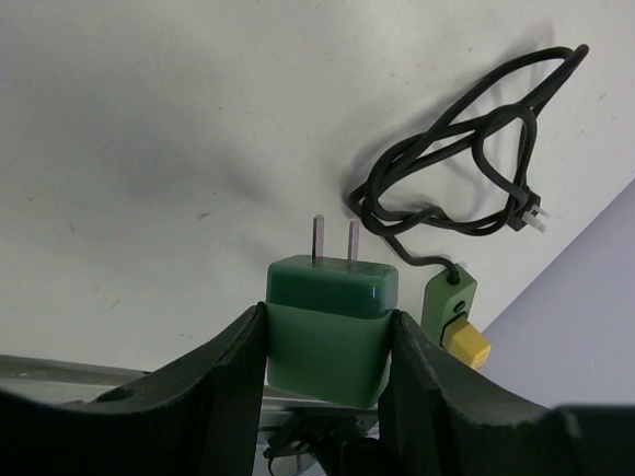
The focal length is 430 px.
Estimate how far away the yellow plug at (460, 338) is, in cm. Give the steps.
Physical span ≈ 5.5 cm
Edge pixels: (447, 325), (484, 362)
Span in the image = √((484 − 447)² + (362 − 325)²) = 52 px
Depth = focal length × physical span / span in the image = 430 × 5.5 / 52 = 45.5 cm
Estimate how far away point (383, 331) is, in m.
0.14
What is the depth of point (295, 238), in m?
0.27
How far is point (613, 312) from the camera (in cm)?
66.7
